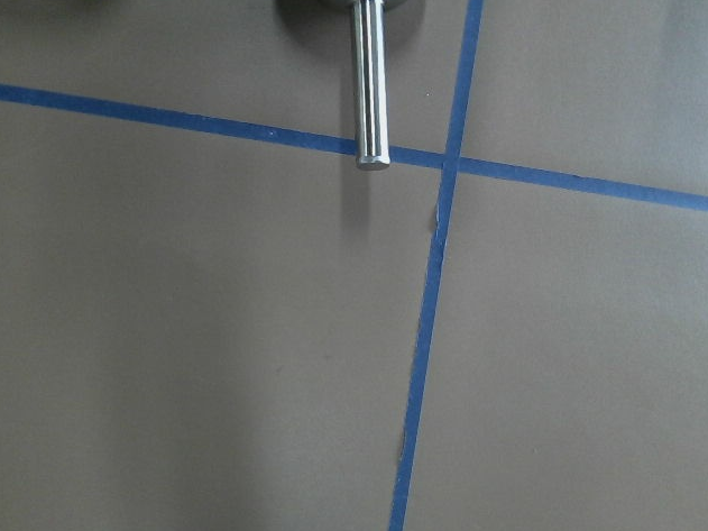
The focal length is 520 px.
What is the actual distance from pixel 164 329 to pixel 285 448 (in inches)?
4.37

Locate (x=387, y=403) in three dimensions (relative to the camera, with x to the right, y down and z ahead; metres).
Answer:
(0.023, 0.093, 0.348)

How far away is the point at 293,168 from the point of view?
0.334 meters

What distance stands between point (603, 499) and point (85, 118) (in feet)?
1.407

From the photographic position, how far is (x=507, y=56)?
0.342 metres

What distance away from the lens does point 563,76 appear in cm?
34.6

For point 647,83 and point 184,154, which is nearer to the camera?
point 184,154

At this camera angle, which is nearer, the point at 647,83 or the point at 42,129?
the point at 42,129

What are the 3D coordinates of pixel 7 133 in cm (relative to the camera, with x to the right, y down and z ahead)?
(-21.3, -8.1, 31.7)

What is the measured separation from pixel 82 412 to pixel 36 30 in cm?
23.9

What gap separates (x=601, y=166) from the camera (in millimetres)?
352

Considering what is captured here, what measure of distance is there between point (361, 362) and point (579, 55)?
251 mm

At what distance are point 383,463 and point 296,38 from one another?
0.284 meters

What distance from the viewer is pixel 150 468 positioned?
0.337m

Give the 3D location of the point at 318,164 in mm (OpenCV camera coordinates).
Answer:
(-23, -65, 335)

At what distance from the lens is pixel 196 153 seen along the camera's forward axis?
0.328m

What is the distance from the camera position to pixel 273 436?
34.2 cm

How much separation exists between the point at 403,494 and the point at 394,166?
0.220m

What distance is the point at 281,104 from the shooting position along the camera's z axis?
331 mm

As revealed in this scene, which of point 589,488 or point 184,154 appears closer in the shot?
point 184,154

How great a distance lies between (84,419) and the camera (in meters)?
0.331
